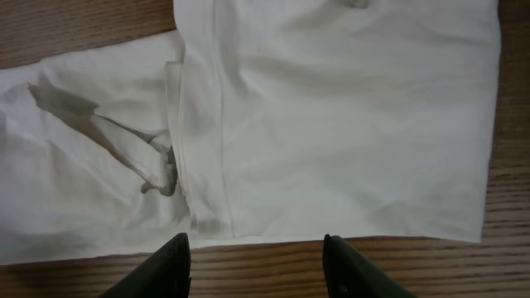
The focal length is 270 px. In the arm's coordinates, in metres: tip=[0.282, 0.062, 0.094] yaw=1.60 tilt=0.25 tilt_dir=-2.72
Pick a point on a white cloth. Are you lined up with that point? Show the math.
White cloth: at (319, 108)
Spot straight below the gripper: (276, 169)
Offset right in the image ~ 0.028 m
Offset up in the image ~ 0.044 m
Image right, in the arm's axes = (cos(yaw), sin(yaw)) = (cos(1.60), sin(1.60)) = (-0.029, 1.000)
Image up, in the arm's axes = (-sin(yaw), cos(yaw)) = (-1.000, -0.029)
Move = offset right * image right + offset up * image up = 0.028 * (-0.029, 1.000) + 0.044 * (-1.000, -0.029) = (-0.045, 0.027) m
Target = tip + move = (0.282, 0.062) + (-0.045, 0.027) = (0.237, 0.089) m
Distance to move = sqrt((-0.045)**2 + 0.027**2) = 0.052 m
Lined up (within 0.02 m)? 0.052 >= 0.02, so no
